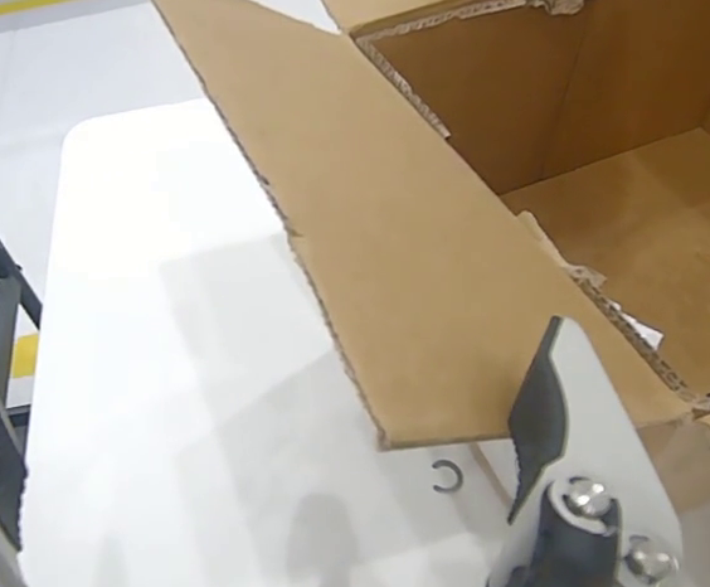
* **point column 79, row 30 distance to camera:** 1867mm
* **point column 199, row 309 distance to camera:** 399mm
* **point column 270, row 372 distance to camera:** 371mm
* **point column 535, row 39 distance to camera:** 369mm
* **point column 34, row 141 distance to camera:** 1509mm
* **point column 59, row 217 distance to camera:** 449mm
